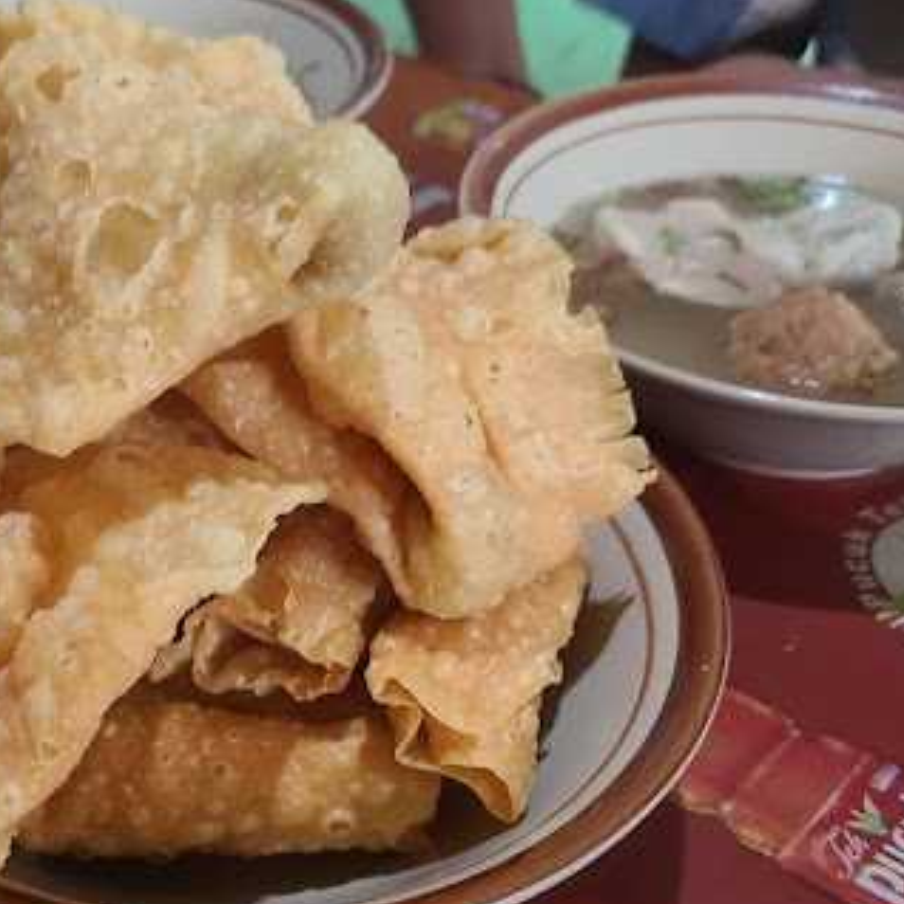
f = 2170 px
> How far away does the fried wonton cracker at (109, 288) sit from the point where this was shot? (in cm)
Depth: 39.5 cm.
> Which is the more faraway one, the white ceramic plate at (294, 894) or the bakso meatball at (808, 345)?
The bakso meatball lies farther out.
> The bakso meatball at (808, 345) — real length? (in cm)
It comes to about 4.3 cm.
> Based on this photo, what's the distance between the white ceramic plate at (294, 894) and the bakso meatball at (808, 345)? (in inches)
approx 9.0 in
